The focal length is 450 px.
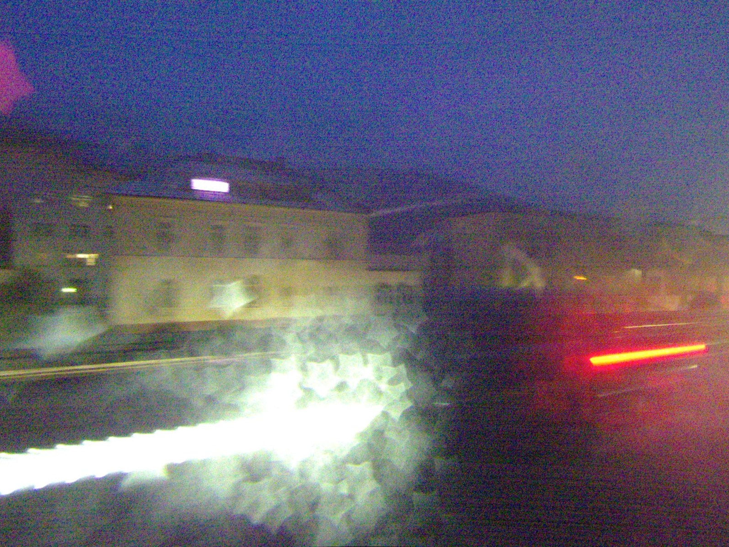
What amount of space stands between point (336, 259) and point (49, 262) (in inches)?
1981

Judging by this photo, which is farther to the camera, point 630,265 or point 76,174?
point 76,174

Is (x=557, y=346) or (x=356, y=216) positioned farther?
(x=356, y=216)

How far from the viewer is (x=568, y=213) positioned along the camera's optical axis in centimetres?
5619

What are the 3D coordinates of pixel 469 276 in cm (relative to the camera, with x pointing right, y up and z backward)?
(1250, -35, -5310)

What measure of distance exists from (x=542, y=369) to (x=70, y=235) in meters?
77.7

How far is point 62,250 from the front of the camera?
66210mm

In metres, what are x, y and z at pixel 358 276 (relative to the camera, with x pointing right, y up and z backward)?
(-0.53, -0.26, -40.52)

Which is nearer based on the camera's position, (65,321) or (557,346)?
(557,346)

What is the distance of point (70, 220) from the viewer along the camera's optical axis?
218 ft

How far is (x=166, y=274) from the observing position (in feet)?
109

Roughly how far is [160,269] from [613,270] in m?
54.3

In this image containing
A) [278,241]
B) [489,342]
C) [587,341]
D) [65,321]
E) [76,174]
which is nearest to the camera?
[587,341]

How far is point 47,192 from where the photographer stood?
214 ft

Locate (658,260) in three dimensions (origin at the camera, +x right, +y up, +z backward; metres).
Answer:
(42.05, 1.75, -63.67)

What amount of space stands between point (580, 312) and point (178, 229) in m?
33.7

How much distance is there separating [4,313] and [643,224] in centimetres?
7021

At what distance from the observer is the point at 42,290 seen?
2959 cm

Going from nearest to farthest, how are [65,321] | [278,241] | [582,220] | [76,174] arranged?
[65,321] → [278,241] → [582,220] → [76,174]

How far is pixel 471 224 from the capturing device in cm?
5293

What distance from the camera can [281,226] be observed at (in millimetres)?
37158

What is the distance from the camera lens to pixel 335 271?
130 feet

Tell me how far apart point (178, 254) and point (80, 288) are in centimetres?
4466
